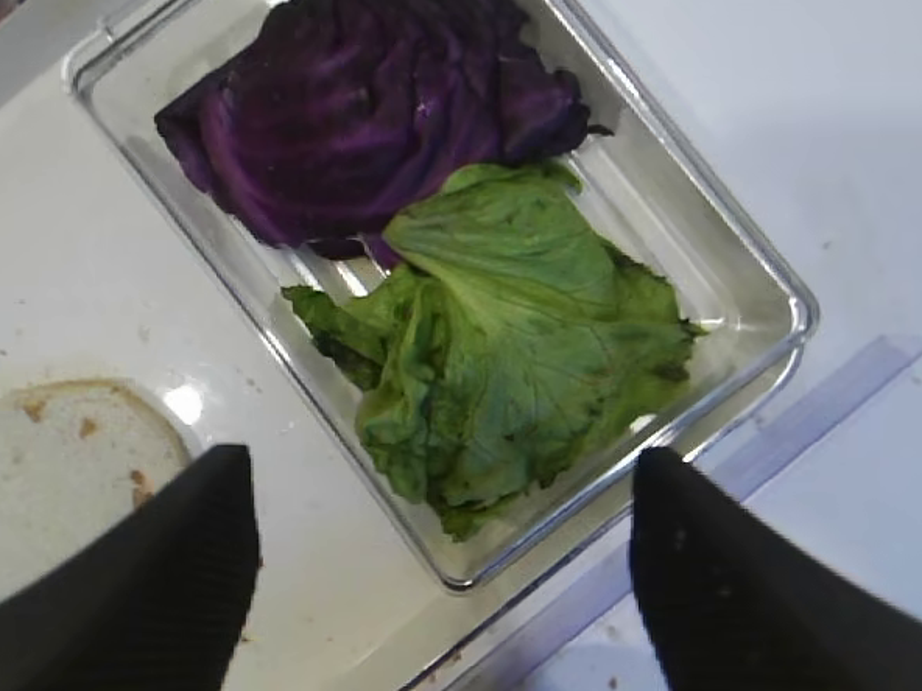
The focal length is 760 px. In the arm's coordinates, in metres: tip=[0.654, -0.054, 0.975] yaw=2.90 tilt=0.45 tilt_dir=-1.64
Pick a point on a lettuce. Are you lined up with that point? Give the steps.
Lettuce: pixel (508, 352)
Going straight down, the gripper lands at: (470, 425)
Gap right in the image ≈ 0.012 m
Gap up in the image ≈ 0.023 m
Image right, in the arm's axes = (cos(yaw), sin(yaw)) = (cos(2.90), sin(2.90)) = (-0.971, 0.239)
Image up, in the arm's axes = (-sin(yaw), cos(yaw)) = (-0.239, -0.971)
Move = gap right * image right + gap up * image up = 0.012 * (-0.971, 0.239) + 0.023 * (-0.239, -0.971) = (-0.017, -0.019) m
Target = tip + move = (0.654, -0.054) + (-0.017, -0.019) = (0.637, -0.073) m
Length of the move = sqrt((-0.017)^2 + (-0.019)^2) = 0.025 m
Lined up (within 0.02 m)? 0.025 >= 0.02, so no
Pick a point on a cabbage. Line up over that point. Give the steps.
Cabbage: pixel (394, 77)
Going straight down, the gripper lands at: (470, 425)
Gap right in the image ≈ -0.023 m
Gap up in the image ≈ 0.106 m
Image right, in the arm's axes = (cos(yaw), sin(yaw)) = (cos(2.90), sin(2.90)) = (-0.971, 0.239)
Image up, in the arm's axes = (-sin(yaw), cos(yaw)) = (-0.239, -0.971)
Move = gap right * image right + gap up * image up = -0.023 * (-0.971, 0.239) + 0.106 * (-0.239, -0.971) = (-0.003, -0.108) m
Target = tip + move = (0.654, -0.054) + (-0.003, -0.108) = (0.651, -0.162) m
Length of the move = sqrt((-0.003)^2 + (-0.108)^2) = 0.108 m
Lined up before moving (within 0.02 m)? 0.108 >= 0.02, so no
